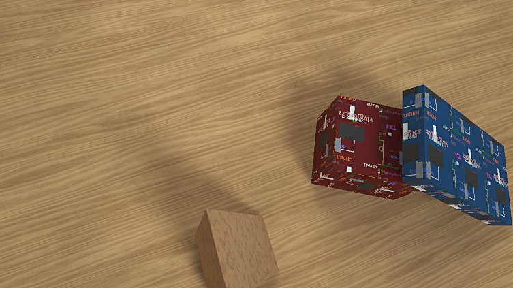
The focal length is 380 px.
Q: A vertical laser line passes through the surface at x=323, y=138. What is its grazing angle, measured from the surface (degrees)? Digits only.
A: 0
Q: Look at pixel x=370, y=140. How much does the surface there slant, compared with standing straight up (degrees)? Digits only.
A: 90
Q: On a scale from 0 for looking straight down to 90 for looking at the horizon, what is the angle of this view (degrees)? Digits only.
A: 21
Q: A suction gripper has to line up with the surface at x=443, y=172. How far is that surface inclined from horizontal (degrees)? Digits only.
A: 30
